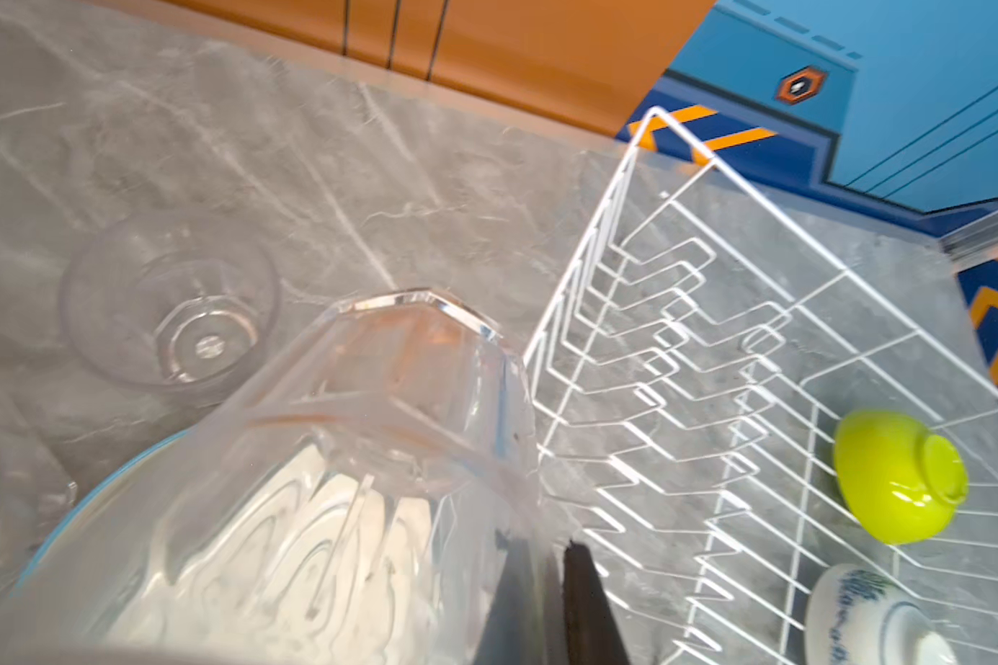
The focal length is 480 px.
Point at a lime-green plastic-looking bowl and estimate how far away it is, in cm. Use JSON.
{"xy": [900, 470], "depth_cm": 40.1}
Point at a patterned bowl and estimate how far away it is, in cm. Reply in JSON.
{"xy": [880, 662], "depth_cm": 33.2}
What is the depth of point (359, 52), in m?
0.430
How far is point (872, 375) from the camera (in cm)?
53.9
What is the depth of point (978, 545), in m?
0.513
